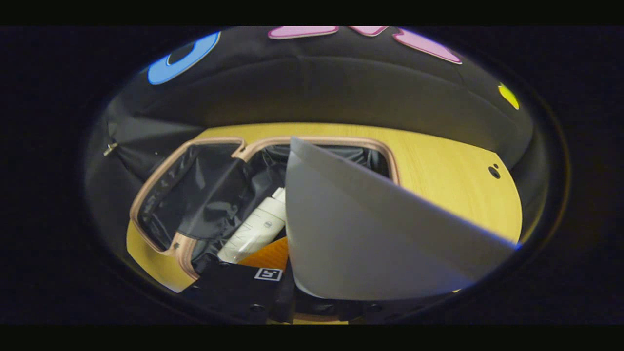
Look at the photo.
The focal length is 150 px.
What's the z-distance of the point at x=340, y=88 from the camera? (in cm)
Its depth is about 24.1 cm.

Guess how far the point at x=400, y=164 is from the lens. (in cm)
26.1 cm, roughly.

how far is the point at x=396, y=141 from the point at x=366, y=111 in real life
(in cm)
Roughly 11.0 cm in a straight line.

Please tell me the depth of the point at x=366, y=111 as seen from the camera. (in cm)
Looks like 29.0 cm.

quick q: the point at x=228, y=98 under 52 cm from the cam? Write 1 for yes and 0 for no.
1

